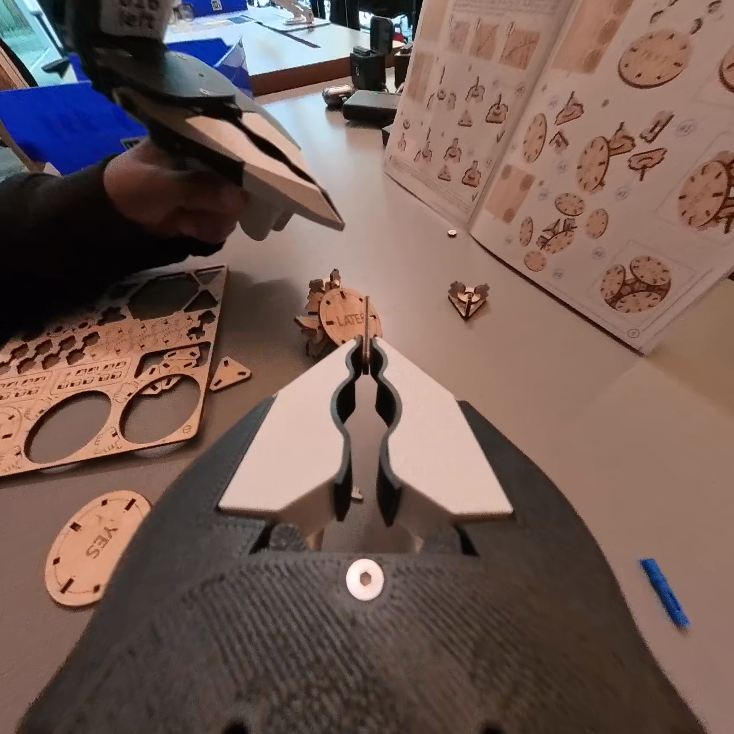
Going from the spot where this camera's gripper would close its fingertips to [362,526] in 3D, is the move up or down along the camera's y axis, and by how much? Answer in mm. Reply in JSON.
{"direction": "down", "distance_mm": 99}

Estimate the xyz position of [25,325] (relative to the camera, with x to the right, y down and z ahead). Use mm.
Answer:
(-306, -37, 276)

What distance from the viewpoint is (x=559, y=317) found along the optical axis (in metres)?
0.238

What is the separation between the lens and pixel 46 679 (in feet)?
0.445

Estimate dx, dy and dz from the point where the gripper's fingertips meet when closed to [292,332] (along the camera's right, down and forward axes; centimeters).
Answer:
(-6.0, -1.4, 9.6)

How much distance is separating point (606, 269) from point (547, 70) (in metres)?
0.153

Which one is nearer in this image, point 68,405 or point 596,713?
point 596,713

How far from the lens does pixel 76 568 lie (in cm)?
15.8

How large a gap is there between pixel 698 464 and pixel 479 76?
33.2cm

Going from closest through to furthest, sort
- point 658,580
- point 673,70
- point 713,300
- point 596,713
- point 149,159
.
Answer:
point 596,713 < point 658,580 < point 673,70 < point 149,159 < point 713,300

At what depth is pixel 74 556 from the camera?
16.2 centimetres

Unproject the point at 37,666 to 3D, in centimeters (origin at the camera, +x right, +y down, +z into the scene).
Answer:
(-14.8, 13.5, 13.8)

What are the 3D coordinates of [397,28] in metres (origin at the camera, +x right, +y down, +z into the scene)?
(0.287, -3.234, 2.945)

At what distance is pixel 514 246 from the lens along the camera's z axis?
26.7 centimetres

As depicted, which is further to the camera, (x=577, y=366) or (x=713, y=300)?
(x=713, y=300)

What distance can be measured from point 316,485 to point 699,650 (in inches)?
7.21

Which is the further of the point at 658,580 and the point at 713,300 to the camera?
the point at 713,300

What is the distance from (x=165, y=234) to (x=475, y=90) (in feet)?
0.969

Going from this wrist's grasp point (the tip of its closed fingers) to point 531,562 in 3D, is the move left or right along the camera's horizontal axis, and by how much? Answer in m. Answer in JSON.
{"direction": "right", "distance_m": 0.030}

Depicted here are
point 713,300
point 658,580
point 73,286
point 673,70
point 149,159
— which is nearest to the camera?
point 658,580

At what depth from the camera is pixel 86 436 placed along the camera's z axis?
8.07 inches

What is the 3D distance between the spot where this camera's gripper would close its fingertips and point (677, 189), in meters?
0.202

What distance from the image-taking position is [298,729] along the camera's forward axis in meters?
0.037

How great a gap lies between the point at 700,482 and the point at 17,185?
496 mm

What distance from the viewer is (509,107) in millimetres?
251

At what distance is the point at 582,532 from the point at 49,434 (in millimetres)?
296

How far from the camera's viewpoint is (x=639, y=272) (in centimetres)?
20.0
